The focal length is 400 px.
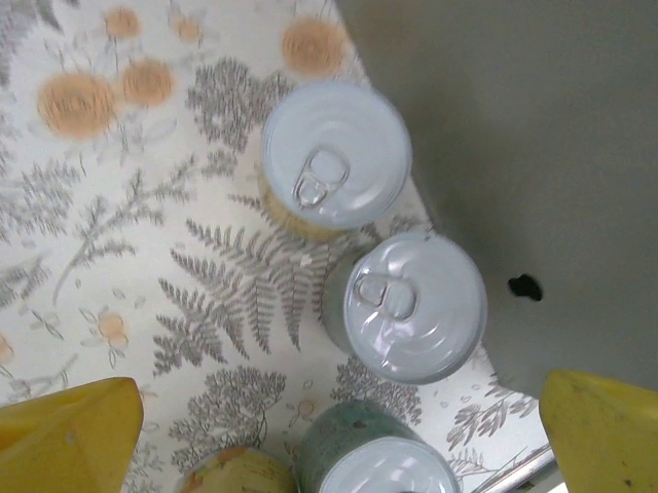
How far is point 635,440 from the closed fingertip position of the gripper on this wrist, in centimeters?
5.6

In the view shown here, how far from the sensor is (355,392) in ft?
0.811

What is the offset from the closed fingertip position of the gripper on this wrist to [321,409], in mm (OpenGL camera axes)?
(-9, -64, -149)

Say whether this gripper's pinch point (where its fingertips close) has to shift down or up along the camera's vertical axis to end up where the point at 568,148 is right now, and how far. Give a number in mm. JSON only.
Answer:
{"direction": "up", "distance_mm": 70}

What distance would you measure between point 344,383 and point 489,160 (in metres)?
0.153

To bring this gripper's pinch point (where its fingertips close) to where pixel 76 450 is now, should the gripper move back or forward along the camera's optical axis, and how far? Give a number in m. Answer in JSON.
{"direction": "back", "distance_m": 0.021}

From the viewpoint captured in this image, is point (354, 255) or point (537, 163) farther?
point (354, 255)

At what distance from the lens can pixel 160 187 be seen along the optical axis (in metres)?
0.236

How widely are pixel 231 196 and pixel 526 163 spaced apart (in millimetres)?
162

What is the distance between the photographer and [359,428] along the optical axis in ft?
0.661

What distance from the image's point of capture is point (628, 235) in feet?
0.446

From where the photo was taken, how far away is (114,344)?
22.3cm

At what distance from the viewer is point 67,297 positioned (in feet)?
0.723

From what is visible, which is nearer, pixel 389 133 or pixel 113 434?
pixel 113 434

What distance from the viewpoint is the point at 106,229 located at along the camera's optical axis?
0.747ft

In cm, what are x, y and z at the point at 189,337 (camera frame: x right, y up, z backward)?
(-8.3, -5.2, -23.1)

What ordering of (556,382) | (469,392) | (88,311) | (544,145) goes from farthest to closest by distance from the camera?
(469,392)
(88,311)
(544,145)
(556,382)

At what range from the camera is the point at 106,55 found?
0.237 m

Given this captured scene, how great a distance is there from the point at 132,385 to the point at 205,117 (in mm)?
192

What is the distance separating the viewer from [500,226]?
0.656 ft

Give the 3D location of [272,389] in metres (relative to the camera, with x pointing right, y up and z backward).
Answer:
(-0.035, -0.085, -0.238)

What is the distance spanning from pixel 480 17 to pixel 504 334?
16.9cm

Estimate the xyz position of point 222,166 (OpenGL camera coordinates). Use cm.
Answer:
(-6.7, 4.9, -24.4)

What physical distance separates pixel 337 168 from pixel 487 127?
71 millimetres

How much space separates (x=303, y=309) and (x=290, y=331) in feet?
0.050

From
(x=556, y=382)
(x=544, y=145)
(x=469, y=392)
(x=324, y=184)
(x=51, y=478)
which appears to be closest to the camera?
(x=51, y=478)

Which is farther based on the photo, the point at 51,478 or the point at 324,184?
the point at 324,184
